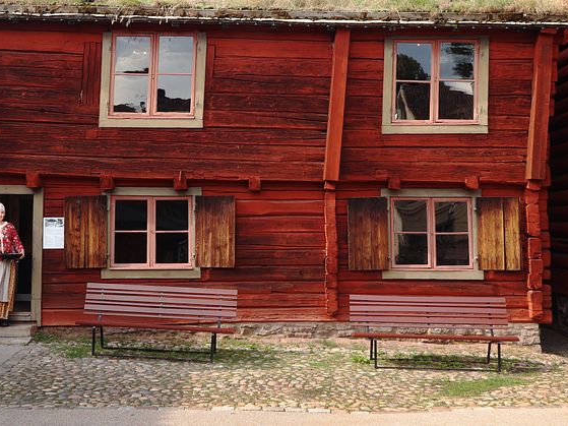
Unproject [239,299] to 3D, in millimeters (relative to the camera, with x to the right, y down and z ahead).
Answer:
(-714, 1384, 9560)

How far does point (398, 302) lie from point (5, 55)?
7.14 m

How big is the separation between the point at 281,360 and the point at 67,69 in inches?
221

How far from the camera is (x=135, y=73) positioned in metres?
9.60

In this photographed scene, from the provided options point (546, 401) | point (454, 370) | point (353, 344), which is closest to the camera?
point (546, 401)

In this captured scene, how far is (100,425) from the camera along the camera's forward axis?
17.9 ft

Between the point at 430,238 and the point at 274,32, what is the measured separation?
4162 mm

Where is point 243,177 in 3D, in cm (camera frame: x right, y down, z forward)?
(-65, -57, 950)

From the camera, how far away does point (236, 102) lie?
9538 mm

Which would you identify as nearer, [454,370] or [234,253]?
[454,370]

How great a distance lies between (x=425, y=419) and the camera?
579 cm

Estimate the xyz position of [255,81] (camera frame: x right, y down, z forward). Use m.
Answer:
(-0.45, -2.10, 9.56)

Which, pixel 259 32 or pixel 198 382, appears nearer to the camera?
pixel 198 382

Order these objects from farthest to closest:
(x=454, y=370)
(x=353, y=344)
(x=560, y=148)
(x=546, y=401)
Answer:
(x=560, y=148), (x=353, y=344), (x=454, y=370), (x=546, y=401)

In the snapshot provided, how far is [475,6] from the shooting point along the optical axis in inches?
369

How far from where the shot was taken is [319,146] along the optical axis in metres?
9.54

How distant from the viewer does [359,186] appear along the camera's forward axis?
9568mm

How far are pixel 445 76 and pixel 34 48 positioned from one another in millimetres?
6567

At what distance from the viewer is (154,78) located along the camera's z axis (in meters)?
9.58

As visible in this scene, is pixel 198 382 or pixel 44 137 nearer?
pixel 198 382

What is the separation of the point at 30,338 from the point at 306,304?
4242 millimetres

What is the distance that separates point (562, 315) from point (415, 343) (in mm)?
3650

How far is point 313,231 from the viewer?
31.5ft
